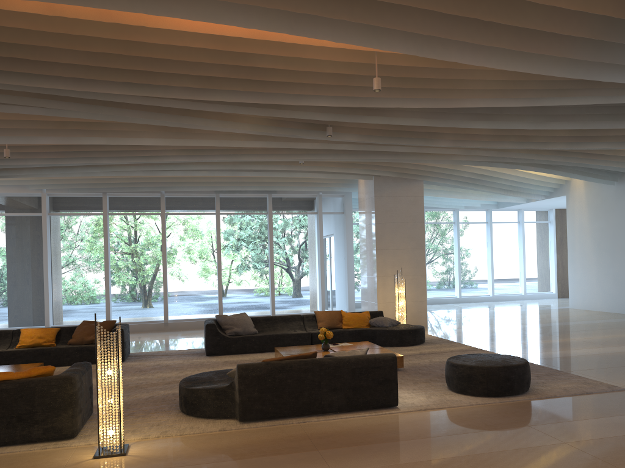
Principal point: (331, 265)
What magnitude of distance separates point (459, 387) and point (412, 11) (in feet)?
13.0

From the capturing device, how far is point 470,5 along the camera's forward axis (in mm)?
4710

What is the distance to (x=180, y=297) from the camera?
46.3 ft

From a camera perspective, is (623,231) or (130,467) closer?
(130,467)

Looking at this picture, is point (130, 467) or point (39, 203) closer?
point (130, 467)

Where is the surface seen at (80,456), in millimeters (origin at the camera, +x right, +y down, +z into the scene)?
(-2092, 1603, 4522)

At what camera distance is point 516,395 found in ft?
19.9

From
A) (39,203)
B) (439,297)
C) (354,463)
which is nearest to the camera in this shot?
(354,463)

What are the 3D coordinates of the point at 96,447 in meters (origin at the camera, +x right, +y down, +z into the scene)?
(-2.06, 1.60, 4.75)

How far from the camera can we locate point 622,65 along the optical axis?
20.0 feet

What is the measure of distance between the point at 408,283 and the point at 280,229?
13.1ft

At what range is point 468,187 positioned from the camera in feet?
46.9

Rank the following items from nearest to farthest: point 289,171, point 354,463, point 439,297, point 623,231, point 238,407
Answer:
point 354,463 → point 238,407 → point 289,171 → point 623,231 → point 439,297

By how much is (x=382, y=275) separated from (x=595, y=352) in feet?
16.7

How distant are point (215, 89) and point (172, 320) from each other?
885 cm

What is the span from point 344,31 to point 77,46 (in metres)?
2.70

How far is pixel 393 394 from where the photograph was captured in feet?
18.6

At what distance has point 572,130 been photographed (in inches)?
369

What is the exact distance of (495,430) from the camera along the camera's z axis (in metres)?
4.90

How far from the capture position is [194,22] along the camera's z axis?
5.42m

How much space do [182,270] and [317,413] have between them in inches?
375

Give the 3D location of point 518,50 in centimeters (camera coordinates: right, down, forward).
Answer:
(182, -210, 527)

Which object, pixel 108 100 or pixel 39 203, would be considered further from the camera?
pixel 39 203
